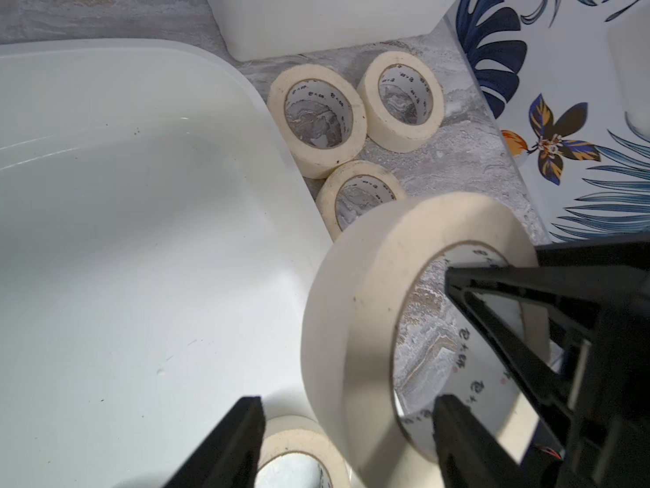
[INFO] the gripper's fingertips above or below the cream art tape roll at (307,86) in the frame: below
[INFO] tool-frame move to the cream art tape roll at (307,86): 48 millimeters left, 90 millimeters up and 319 millimeters forward
